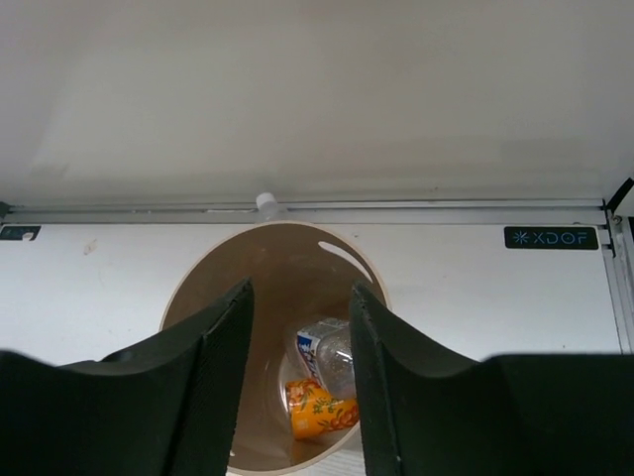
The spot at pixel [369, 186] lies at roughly 23 inches from the camera.
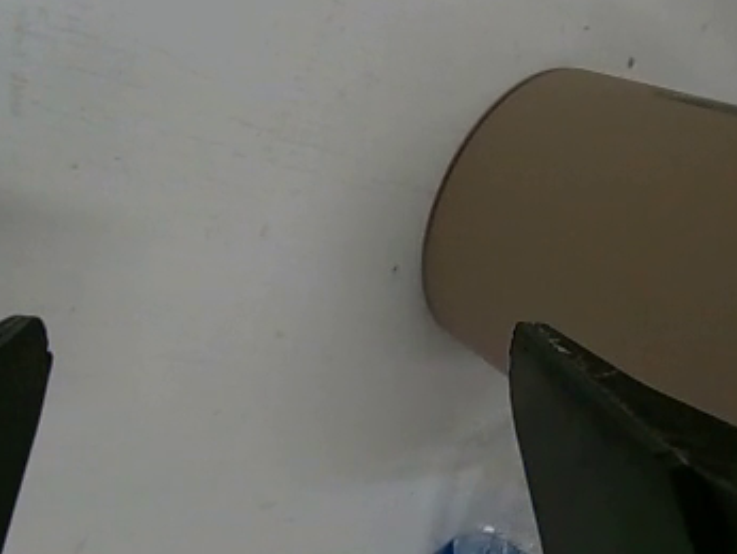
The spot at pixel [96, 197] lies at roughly 11 inches from the camera.
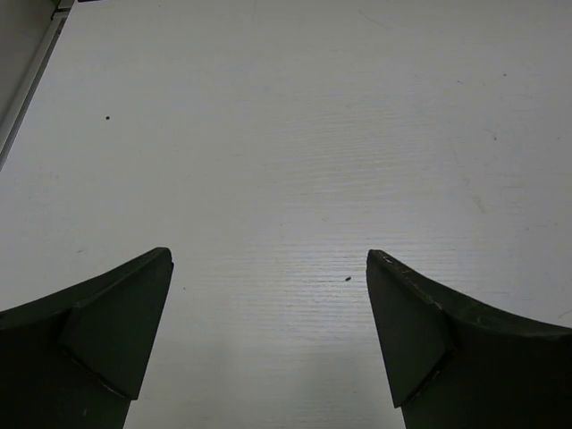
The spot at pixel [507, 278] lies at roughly 8 inches from the camera.
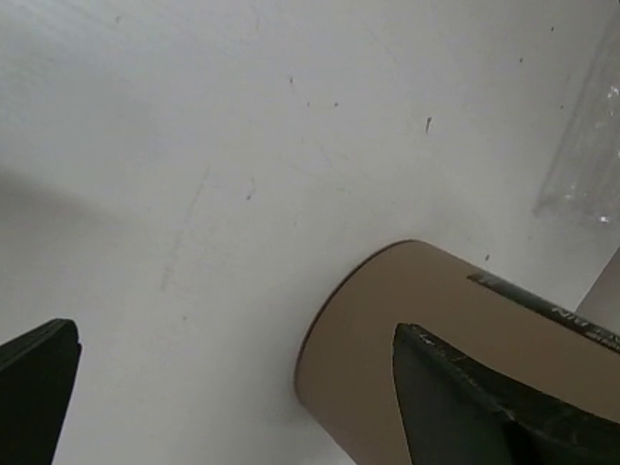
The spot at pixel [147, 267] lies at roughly 10 inches from the camera.
